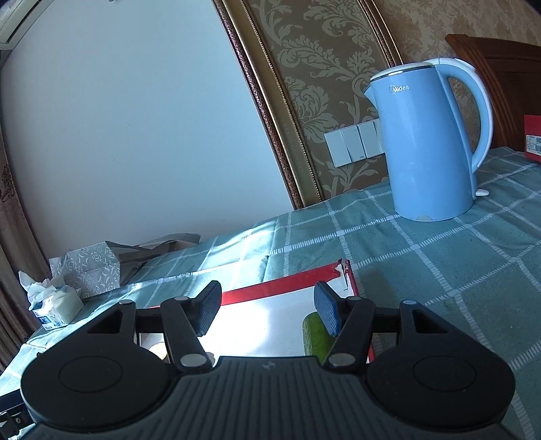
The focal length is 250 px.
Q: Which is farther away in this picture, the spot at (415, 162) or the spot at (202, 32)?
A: the spot at (202, 32)
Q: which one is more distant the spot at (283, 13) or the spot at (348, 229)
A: the spot at (283, 13)
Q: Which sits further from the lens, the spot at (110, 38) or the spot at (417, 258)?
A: the spot at (110, 38)
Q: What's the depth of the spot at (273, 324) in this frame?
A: 25.4 cm
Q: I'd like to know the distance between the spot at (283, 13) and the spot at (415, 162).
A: 50.4 cm
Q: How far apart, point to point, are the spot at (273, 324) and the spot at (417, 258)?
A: 18.5 cm
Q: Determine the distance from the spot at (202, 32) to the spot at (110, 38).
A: 36.8 cm
